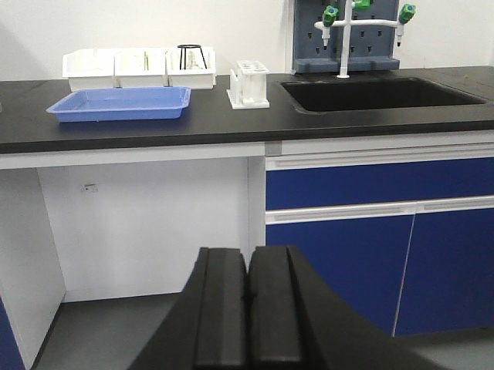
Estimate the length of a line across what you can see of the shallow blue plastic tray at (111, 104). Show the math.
Real size ≈ 33.0 cm
Endpoints: (50, 106), (188, 102)
Size in pixels = √((188 − 50)² + (106 − 102)²) = 138 px
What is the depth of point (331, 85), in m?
1.345
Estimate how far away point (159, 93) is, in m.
1.118
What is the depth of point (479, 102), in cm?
106.8
